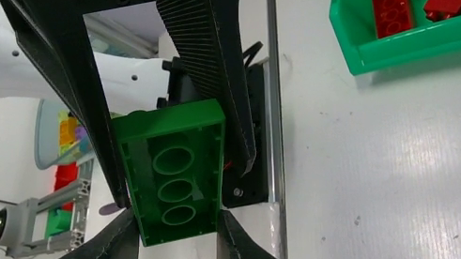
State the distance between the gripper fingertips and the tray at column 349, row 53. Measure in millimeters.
That's about 302 mm.

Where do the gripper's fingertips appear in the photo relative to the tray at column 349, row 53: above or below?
In the photo, the gripper's fingertips are below the tray at column 349, row 53.

